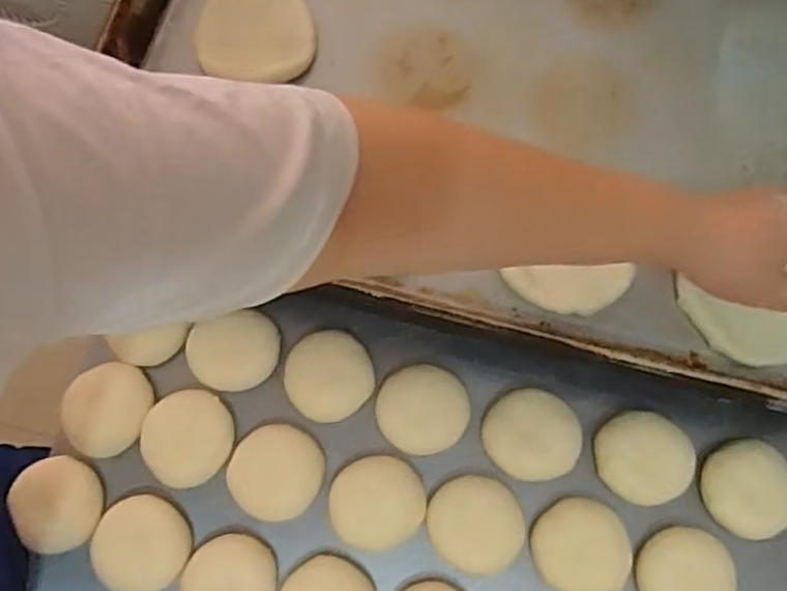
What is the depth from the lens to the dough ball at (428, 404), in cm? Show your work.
Edge pixels: (374, 409), (470, 409)
Actual size across the line of sight ≈ 7.1 cm
Size in the image = 470 − 374 = 96 px
Focal length ≈ 690 px
Depth = focal length × actual size / size in the image = 690 × 7.1 / 96 = 51.0 cm
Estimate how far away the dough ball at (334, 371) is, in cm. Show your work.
Edge pixels: (328, 329), (328, 423)
Actual size across the line of sight ≈ 7.0 cm
Size in the image = 423 − 329 = 94 px
Depth = focal length × actual size / size in the image = 690 × 7.0 / 94 = 51.4 cm
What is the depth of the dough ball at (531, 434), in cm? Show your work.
Edge pixels: (481, 435), (582, 435)
Actual size across the line of sight ≈ 7.4 cm
Size in the image = 582 − 481 = 101 px
Depth = focal length × actual size / size in the image = 690 × 7.4 / 101 = 50.6 cm
